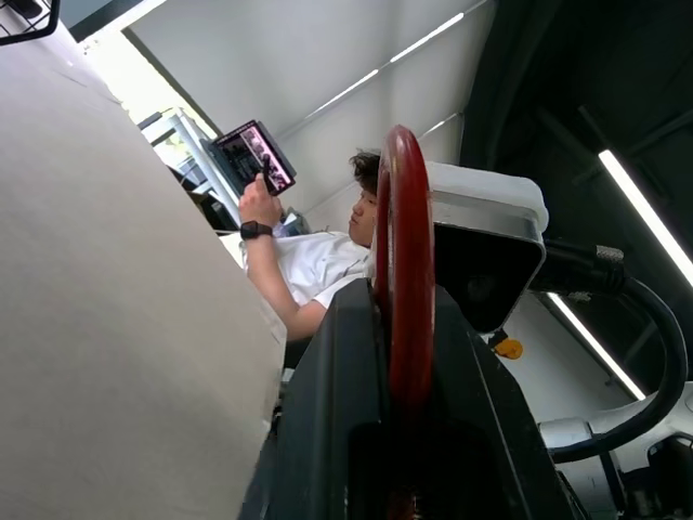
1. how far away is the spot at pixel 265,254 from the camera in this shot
98.5 cm
